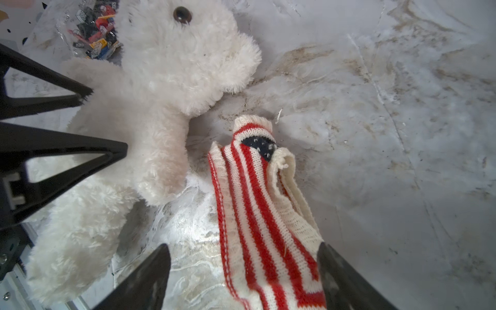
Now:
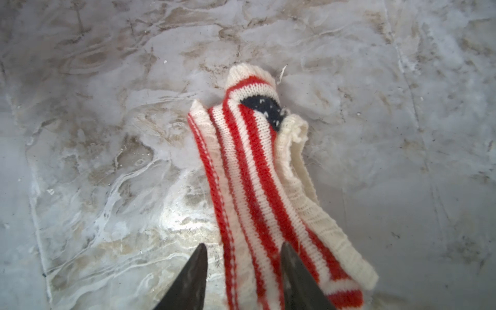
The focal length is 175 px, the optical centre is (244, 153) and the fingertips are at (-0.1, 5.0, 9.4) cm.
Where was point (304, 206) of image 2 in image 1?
[292, 219]
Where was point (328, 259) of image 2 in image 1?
[309, 261]
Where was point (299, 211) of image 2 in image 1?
[288, 223]
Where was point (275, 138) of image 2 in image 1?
[267, 166]
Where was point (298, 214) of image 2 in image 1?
[286, 225]
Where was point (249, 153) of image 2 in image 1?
[248, 178]
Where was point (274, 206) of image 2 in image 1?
[266, 217]
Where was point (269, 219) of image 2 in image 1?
[262, 228]
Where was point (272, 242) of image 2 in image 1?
[265, 246]
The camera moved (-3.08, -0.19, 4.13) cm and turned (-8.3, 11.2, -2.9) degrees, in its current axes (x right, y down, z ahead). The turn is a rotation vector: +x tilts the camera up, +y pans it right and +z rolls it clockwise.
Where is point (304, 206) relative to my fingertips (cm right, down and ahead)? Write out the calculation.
Match in image 1: (292, 219)
Lens distortion: small
With the camera's turn undone = (292, 219) rotated by (8.3, -11.2, 2.9) degrees = (253, 191)
Disparity in x = 253 − 304 = -51 px
Pixels from centre = 253 − 244 = 9 px
Depth = (focal length × move right − pixels from centre × move ahead) / disparity = (175 × (-3.08) − 9 × 4.13) / (-51) = (-539 − 37.17) / (-51) = -576.17 / (-51) = 11.3 cm
Right of the camera = (x − centre x) × depth / focal length = (304 − 244) × 11.3 / 175 = 3.9 cm
Down from the camera = (y − centre y) × depth / focal length = (206 − 153) × 11.3 / 175 = 3.4 cm
Offset = (right, down, depth) − fingertips = (3.9, 3.4, 11.3) − (-0.1, 5.0, 9.4) = (4.0, -1.6, 1.9) cm
Between the fingers? no
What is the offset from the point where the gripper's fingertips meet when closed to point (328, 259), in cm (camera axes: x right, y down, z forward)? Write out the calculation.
Match in image 1: (309, 261)
Lens distortion: small
With the camera's turn undone = (309, 261) rotated by (8.3, -11.2, 2.9) degrees = (265, 227)
Disparity in x = 265 − 328 = -63 px
Pixels from centre = 265 − 244 = 21 px
Depth = (focal length × move right − pixels from centre × move ahead) / disparity = (175 × (-3.08) − 21 × 4.13) / (-63) = (-539 − 86.73) / (-63) = -625.73 / (-63) = 9.9 cm
Right of the camera ≈ 4.8 cm
Down from the camera ≈ 5.7 cm
Offset = (right, down, depth) − fingertips = (4.8, 5.7, 9.9) − (-0.1, 5.0, 9.4) = (4.9, 0.7, 0.5) cm
Between the fingers? maybe
